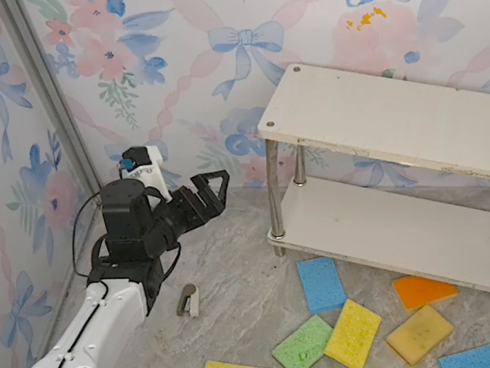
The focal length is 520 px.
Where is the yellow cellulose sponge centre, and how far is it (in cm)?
(350, 341), 95.7 cm
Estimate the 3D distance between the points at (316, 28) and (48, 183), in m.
0.630
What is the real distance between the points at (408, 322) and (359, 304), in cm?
10.0
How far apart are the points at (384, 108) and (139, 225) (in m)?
0.453
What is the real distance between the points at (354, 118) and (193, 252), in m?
0.476
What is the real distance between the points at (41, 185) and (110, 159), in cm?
18.7
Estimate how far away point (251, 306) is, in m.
1.034
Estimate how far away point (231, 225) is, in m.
1.166
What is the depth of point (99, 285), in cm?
61.4
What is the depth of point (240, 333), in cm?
99.4
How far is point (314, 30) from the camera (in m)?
0.969
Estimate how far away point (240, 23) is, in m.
0.957
